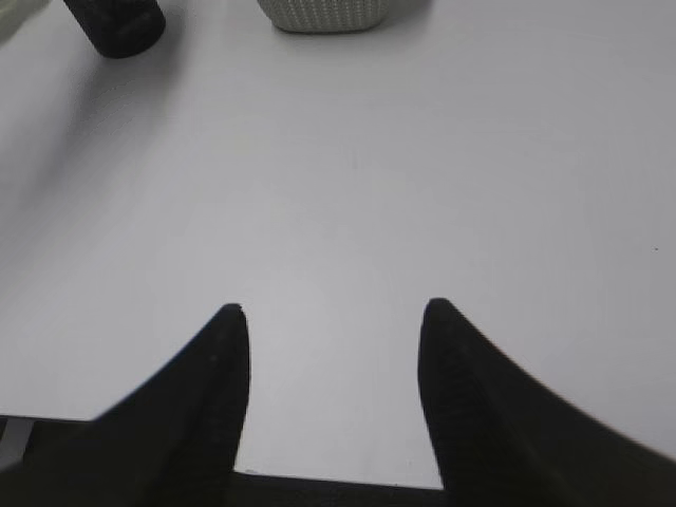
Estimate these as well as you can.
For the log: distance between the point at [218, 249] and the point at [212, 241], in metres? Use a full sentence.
The actual distance between the point at [218, 249] and the point at [212, 241] is close to 0.009 metres.
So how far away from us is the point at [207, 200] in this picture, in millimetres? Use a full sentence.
From the lens, the point at [207, 200] is about 424 millimetres away.
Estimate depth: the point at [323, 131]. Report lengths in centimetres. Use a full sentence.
The estimated depth of the point at [323, 131] from the camera is 44.3 centimetres.
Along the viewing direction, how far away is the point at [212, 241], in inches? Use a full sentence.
The point at [212, 241] appears at a camera distance of 15.9 inches.
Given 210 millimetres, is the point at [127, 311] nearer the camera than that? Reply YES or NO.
NO
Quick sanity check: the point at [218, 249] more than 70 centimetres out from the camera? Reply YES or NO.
NO
